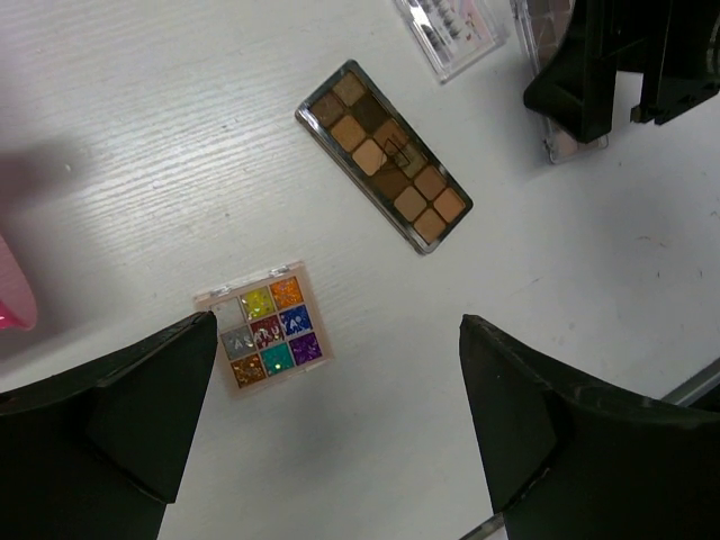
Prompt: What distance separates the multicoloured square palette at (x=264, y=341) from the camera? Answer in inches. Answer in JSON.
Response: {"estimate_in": 11.0}

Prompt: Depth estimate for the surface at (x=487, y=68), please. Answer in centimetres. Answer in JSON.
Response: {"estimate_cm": 32.0}

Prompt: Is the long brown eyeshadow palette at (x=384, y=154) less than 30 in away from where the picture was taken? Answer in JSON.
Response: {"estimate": true}

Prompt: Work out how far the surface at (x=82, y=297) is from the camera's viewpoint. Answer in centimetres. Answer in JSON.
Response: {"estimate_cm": 25.3}

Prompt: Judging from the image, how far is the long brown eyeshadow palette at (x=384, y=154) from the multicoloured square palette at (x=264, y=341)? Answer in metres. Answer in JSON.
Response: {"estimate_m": 0.145}

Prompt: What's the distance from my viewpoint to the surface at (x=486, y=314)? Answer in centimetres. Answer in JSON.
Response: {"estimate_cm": 33.3}

